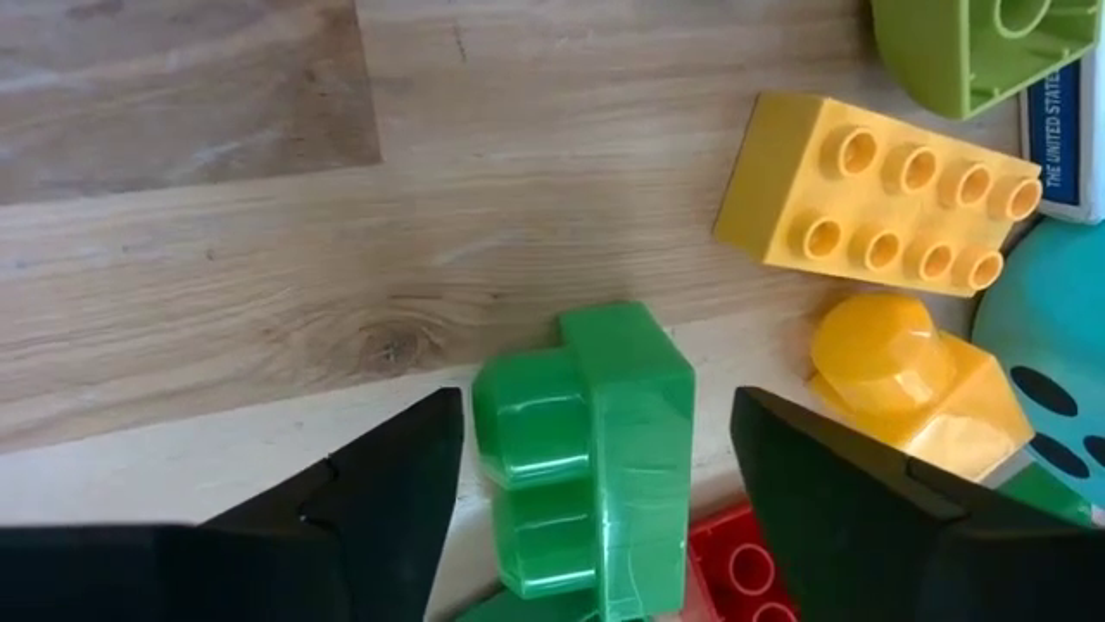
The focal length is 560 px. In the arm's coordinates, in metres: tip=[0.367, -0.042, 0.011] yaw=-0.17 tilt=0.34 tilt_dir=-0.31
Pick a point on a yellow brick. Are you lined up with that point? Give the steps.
Yellow brick: at (869, 199)
Going straight down, the gripper lands at: (607, 413)
Gap right in the picture ≈ 0.054 m
Gap up in the picture ≈ 0.038 m
Picture right, in the arm's axes = (cos(yaw), sin(yaw)) = (cos(-0.17), sin(-0.17)) = (0.986, -0.169)
Picture up, in the arm's axes = (-sin(yaw), cos(yaw)) = (0.169, 0.986)
Move = gap right * picture right + gap up * picture up = 0.054 * (0.986, -0.169) + 0.038 * (0.169, 0.986) = (0.060, 0.028) m
Goal = tip + move = (0.367, -0.042) + (0.060, 0.028) = (0.427, -0.014) m
Length of the move = sqrt(0.060^2 + 0.028^2) = 0.066 m
Lined up (within 0.02 m)? 0.066 >= 0.02, so no
